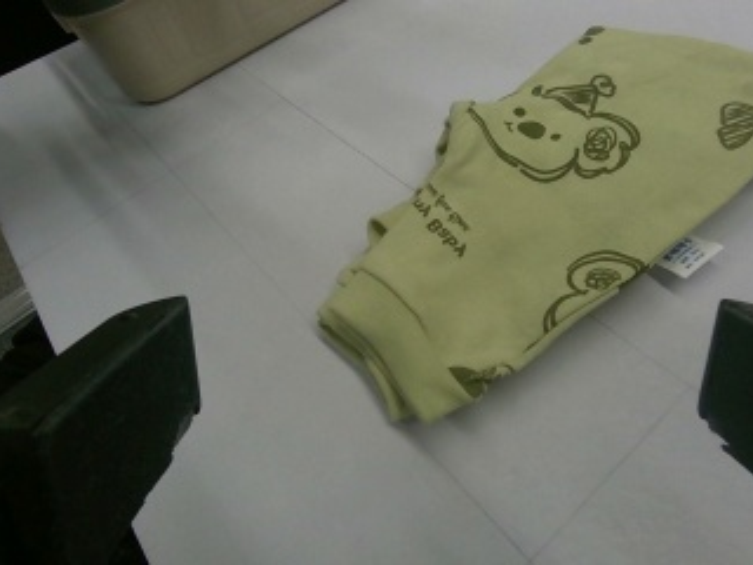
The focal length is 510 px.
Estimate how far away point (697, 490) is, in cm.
18.0
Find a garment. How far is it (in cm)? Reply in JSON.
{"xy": [589, 165], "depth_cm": 24.0}
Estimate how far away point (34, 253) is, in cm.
31.1
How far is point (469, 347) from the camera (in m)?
0.20
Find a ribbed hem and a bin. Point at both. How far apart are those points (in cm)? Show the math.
Ribbed hem: pixel (370, 323), depth ~ 20.5 cm
Bin: pixel (163, 41), depth ~ 35.0 cm
Offset in the image plane ~ 23.7 cm
Depth offset = 35.0 - 20.5 = 14.5 cm
Total distance = sqrt(offset in the image plane**2 + depth offset**2) = sqrt(23.7**2 + 14.5**2) = 27.8 cm
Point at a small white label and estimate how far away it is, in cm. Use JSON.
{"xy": [692, 253], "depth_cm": 22.3}
